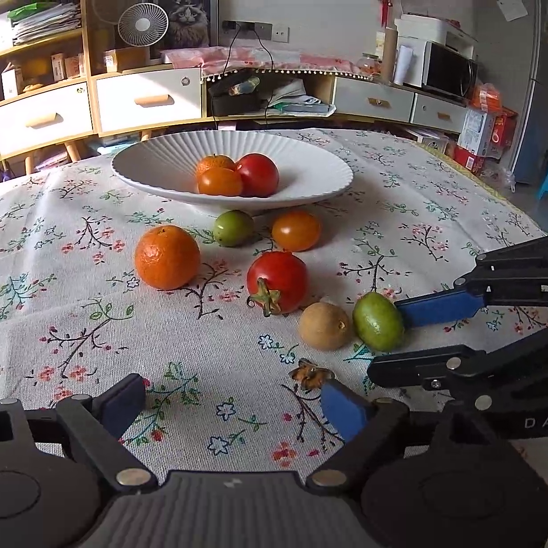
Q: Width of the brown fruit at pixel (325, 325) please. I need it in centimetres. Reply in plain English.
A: The real-world width of the brown fruit at pixel (325, 325) is close to 2.7 cm.
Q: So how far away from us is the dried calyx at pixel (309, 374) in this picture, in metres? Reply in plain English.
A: The range from the camera to the dried calyx at pixel (309, 374) is 0.156 m.
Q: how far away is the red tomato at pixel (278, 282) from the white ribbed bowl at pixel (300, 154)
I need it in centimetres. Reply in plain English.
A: As the crow flies, the white ribbed bowl at pixel (300, 154) to the red tomato at pixel (278, 282) is 19.8 cm.
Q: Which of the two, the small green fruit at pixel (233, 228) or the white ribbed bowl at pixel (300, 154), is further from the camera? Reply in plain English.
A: Between the white ribbed bowl at pixel (300, 154) and the small green fruit at pixel (233, 228), the one that lies farther from the camera is the white ribbed bowl.
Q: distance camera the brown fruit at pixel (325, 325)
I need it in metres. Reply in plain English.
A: The camera is separated from the brown fruit at pixel (325, 325) by 0.160 m.
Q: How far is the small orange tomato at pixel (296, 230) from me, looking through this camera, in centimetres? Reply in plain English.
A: The estimated depth of the small orange tomato at pixel (296, 230) from the camera is 22.1 cm.
